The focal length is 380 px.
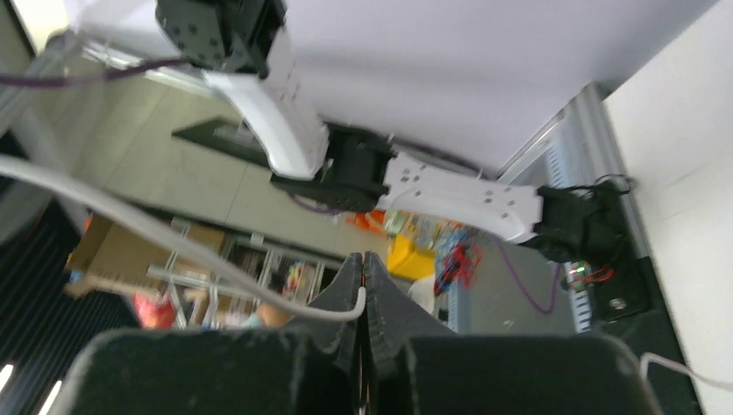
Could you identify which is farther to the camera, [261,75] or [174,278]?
[174,278]

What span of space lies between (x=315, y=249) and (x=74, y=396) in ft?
9.192

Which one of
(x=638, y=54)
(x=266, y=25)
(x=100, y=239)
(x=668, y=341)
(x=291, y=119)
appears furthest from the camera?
(x=100, y=239)

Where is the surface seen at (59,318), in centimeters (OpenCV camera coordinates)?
(-231.7, 84.0, 282.4)

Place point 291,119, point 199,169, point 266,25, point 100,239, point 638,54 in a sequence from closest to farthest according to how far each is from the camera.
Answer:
point 266,25 < point 291,119 < point 638,54 < point 100,239 < point 199,169

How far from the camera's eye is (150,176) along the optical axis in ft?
8.821

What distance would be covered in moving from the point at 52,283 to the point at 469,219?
3.340m

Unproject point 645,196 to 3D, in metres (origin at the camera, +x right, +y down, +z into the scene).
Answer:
(0.367, -0.014, 0.491)

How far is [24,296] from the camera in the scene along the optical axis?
251.9cm

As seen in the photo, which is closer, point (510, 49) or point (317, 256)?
point (510, 49)

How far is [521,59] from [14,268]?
318.3 cm

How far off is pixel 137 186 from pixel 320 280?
1.449 m

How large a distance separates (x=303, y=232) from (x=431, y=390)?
111.56 inches

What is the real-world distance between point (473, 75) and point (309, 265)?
91.07 inches

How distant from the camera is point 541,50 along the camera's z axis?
630 mm

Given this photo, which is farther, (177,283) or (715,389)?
(177,283)

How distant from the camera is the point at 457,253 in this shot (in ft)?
2.971

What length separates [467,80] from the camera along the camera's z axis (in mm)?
694

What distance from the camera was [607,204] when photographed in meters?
0.537

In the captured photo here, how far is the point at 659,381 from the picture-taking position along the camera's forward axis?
40.7 cm

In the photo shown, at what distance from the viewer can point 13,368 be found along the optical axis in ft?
8.206

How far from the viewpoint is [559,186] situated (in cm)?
65.8

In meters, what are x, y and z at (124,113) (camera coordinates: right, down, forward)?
(-1.841, -0.712, 2.862)
